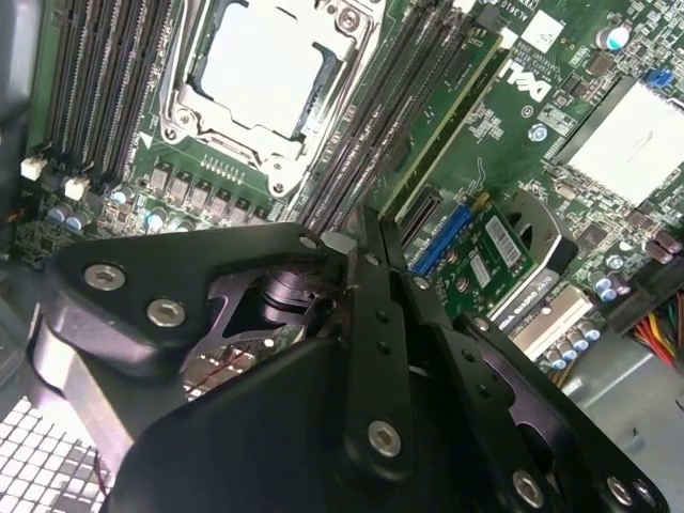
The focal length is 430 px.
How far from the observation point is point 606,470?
0.279 ft

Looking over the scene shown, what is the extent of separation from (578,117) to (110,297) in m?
0.200

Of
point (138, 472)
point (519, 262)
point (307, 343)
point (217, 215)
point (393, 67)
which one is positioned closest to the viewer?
point (138, 472)

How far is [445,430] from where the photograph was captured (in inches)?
3.18

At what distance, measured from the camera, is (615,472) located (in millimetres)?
86

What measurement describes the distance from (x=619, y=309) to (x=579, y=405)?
0.064m

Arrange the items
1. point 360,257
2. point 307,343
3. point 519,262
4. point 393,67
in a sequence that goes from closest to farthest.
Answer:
point 307,343
point 360,257
point 519,262
point 393,67

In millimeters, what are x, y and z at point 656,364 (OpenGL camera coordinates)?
(164, -58, -217)

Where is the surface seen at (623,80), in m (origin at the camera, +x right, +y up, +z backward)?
(0.119, 0.073, -0.176)

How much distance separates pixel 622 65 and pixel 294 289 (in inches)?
6.70

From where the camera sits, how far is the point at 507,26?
0.558 ft

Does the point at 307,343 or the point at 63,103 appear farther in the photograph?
the point at 63,103

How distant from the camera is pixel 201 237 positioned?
0.096 metres

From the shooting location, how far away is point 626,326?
0.221 meters

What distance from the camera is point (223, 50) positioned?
17.3cm

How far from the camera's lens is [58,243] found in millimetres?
235

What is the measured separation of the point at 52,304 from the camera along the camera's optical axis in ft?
0.224

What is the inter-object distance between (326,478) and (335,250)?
0.258 ft

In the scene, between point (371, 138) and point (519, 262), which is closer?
point (519, 262)

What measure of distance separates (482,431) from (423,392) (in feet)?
0.057

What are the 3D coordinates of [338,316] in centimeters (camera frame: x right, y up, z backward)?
(-0.1, -1.5, -10.1)

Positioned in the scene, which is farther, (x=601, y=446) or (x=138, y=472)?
(x=601, y=446)

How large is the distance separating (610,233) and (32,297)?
31.0 centimetres
